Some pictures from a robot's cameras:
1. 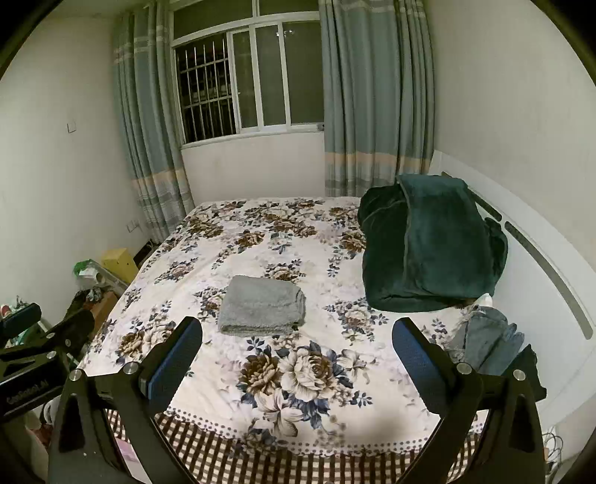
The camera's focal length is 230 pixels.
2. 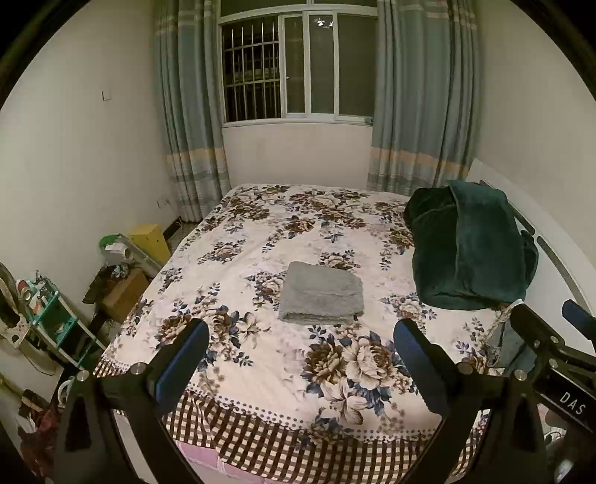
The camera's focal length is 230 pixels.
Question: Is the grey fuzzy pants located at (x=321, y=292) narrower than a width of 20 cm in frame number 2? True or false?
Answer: false

